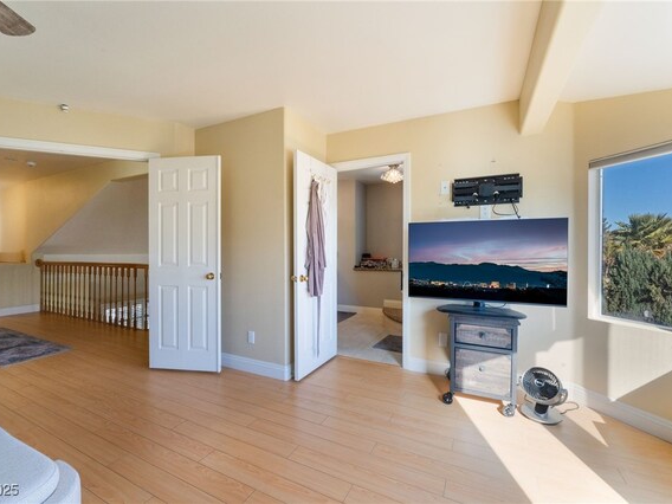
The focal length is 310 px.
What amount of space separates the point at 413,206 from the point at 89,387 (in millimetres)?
3361

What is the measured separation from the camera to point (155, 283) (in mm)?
3074

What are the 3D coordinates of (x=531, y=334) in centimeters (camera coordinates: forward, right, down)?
(264, 165, 69)

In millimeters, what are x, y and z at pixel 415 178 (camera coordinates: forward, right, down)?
(3036, 776, -721)

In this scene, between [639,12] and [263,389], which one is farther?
[263,389]

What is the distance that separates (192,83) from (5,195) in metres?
6.56

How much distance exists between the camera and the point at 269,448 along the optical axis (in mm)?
1891

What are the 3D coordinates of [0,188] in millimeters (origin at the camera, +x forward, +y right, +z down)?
(6052, -6699, -1263)

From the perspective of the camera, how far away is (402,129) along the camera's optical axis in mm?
3108

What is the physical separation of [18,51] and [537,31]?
320 cm

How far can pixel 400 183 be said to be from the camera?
5.94 meters

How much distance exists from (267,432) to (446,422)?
1235 millimetres

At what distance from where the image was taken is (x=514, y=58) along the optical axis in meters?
2.08

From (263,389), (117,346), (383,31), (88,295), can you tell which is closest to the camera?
(383,31)

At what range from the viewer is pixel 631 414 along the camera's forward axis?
218 cm

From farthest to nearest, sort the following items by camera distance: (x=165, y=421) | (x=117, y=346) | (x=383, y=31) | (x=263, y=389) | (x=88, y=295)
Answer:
(x=88, y=295)
(x=117, y=346)
(x=263, y=389)
(x=165, y=421)
(x=383, y=31)

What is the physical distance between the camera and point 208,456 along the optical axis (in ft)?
5.96

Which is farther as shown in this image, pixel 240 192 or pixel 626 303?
pixel 240 192

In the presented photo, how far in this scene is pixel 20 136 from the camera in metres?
2.58

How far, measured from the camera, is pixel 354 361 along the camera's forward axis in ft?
11.1

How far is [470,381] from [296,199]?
6.87 feet

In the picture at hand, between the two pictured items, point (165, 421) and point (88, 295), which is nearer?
point (165, 421)

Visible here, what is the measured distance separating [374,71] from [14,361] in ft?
14.9
